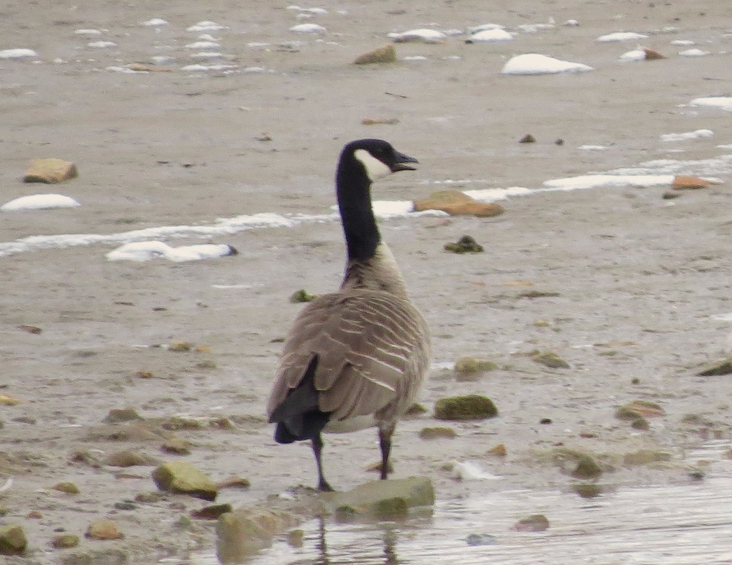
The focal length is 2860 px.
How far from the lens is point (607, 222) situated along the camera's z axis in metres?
19.5

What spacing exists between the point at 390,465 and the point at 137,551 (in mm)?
1994

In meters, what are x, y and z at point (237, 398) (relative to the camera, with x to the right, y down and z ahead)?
(-0.58, 0.52, 12.81)

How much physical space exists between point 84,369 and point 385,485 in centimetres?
377

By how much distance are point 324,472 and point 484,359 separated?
316 cm

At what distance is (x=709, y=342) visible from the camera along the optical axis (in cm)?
1437

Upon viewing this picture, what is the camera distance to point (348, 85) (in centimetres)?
2956

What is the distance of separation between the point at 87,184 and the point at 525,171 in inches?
135

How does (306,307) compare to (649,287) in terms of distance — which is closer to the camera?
(306,307)

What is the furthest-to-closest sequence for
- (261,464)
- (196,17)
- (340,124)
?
(196,17) > (340,124) > (261,464)

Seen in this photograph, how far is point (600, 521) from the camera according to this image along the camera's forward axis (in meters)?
9.91

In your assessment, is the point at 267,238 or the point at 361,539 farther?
the point at 267,238

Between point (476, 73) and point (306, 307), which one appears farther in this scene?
point (476, 73)

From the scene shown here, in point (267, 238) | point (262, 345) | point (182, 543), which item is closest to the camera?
point (182, 543)

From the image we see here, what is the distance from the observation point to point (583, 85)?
28953 millimetres

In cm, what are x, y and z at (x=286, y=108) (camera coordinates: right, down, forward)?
(-77, -169, 2777)

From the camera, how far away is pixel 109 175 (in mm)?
22422

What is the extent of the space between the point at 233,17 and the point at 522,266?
21.8 metres

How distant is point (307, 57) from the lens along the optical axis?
33187 millimetres

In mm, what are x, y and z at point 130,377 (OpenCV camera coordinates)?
(-1102, 445, 13359)

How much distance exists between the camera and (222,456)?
11219mm

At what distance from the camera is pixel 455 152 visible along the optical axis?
78.3ft

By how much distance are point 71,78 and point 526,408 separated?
19.9 meters
